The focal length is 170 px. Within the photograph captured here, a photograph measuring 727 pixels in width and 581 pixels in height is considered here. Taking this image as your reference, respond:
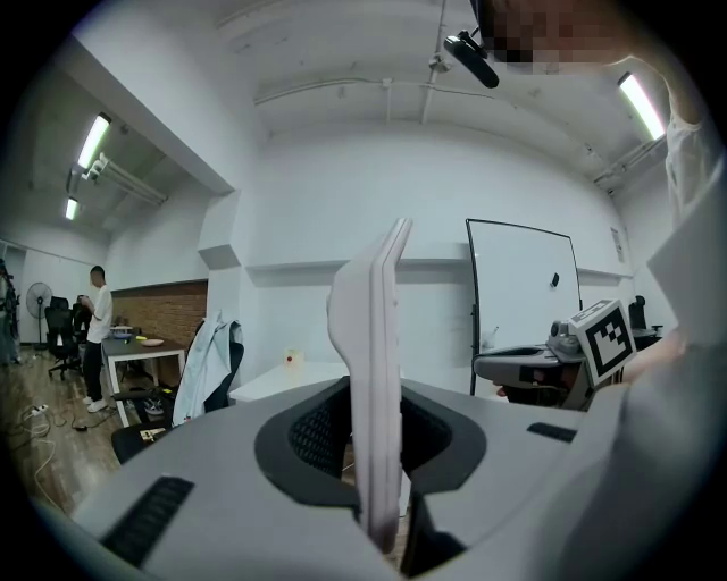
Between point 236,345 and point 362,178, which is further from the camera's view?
point 362,178

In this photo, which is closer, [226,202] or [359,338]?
[359,338]

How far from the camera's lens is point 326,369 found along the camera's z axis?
39.59 inches

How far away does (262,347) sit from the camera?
50.21 inches

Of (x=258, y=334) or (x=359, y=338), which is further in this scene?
(x=258, y=334)

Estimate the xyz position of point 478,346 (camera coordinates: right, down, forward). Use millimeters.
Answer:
(687, 338, 888)

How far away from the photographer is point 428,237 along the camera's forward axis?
1.154m

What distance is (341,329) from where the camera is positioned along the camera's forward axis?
0.072 m

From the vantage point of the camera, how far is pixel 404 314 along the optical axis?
1246 mm

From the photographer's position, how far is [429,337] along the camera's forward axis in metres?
1.212

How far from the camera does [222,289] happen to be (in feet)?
3.851

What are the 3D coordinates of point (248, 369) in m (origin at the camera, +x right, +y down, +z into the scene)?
(-0.934, 0.639, 1.158)

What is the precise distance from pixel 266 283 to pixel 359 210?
97.3 cm

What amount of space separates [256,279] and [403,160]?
5.435 ft

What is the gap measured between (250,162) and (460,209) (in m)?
1.945

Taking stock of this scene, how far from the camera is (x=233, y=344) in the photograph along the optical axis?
2.773 feet

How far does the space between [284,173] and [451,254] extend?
1.602m

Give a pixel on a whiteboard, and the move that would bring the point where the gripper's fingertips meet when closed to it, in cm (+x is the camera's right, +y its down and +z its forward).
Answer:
(521, 284), offset (105.3, -9.6, 80.2)
